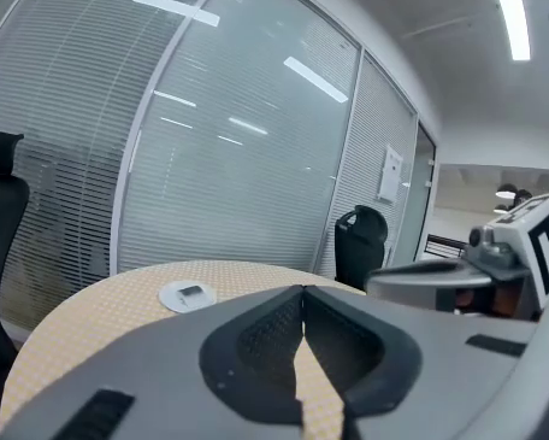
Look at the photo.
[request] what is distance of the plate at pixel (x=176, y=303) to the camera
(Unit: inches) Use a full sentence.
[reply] Relative to the camera, the plate at pixel (x=176, y=303) sits at a depth of 16.4 inches.
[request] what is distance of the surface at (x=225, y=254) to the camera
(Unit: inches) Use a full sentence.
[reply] Relative to the camera, the surface at (x=225, y=254) sits at a depth of 34.0 inches.
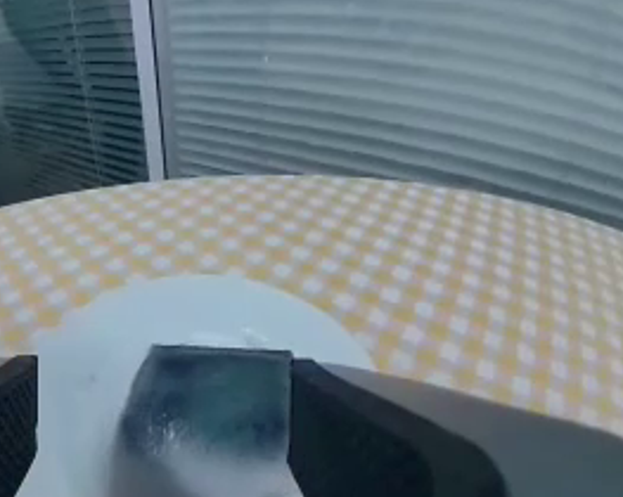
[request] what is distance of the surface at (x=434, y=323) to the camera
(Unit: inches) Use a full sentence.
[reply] Relative to the camera, the surface at (x=434, y=323) sits at a depth of 7.8 inches.
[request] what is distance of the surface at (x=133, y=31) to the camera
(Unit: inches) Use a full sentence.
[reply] Relative to the camera, the surface at (x=133, y=31) sits at a depth of 16.0 inches.
